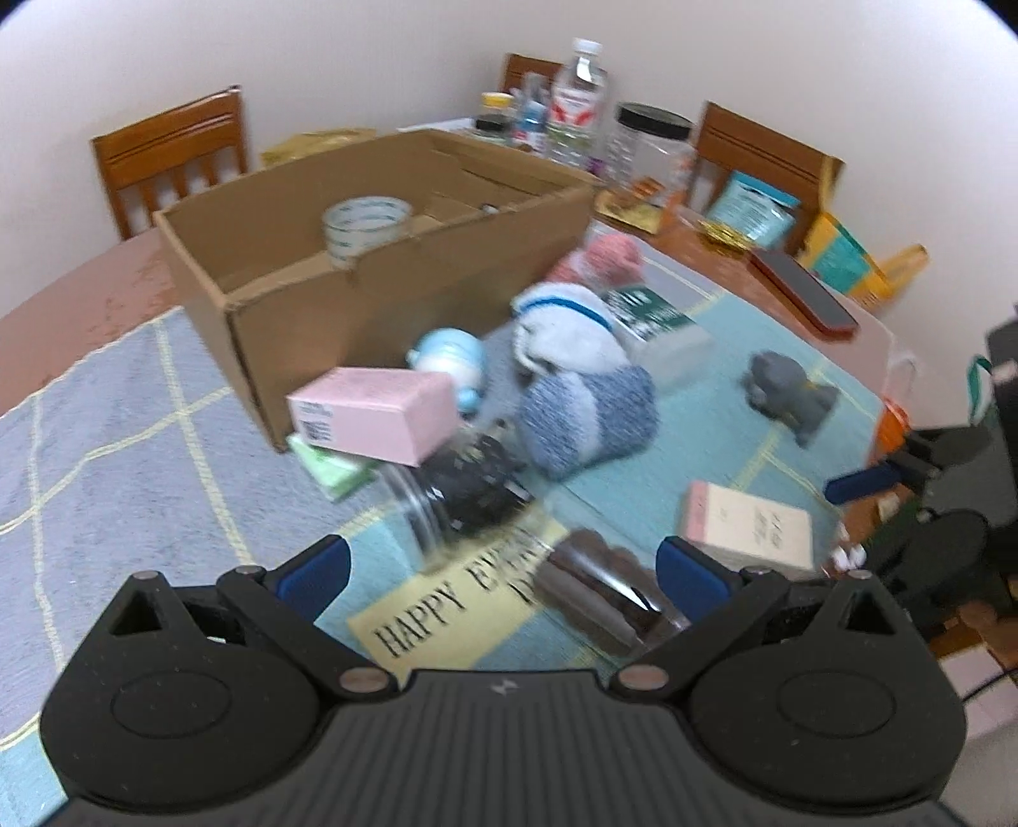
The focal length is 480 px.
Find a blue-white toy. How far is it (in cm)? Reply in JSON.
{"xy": [450, 351], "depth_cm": 27.4}
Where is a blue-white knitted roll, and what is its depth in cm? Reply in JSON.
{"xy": [574, 420], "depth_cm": 23.9}
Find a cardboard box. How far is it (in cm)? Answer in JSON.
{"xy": [277, 317], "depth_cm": 20.5}
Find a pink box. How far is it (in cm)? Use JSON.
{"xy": [387, 415], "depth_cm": 19.6}
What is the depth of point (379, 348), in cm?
27.0
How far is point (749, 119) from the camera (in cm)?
84.7
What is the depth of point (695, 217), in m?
0.585
